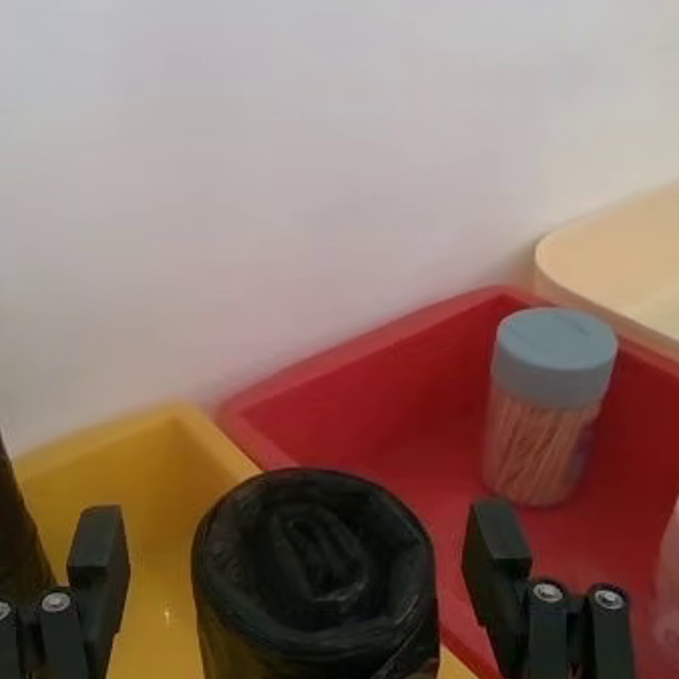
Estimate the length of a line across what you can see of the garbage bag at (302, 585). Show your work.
Physical size ≈ 4.2 cm
Endpoints: (194, 587), (435, 583)
Size in pixels = √((435 - 194)² + (587 - 583)²) = 241 px
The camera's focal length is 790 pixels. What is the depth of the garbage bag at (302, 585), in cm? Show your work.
Distance from the camera = focal length × physical size / size in pixels = 790 × 4.2 / 241 = 13.8 cm
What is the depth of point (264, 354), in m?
0.36
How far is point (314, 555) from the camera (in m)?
0.14
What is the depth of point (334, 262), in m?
0.36
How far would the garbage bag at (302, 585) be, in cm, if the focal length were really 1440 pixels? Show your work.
Distance from the camera = focal length × physical size / size in pixels = 1440 × 4.2 / 241 = 25.1 cm
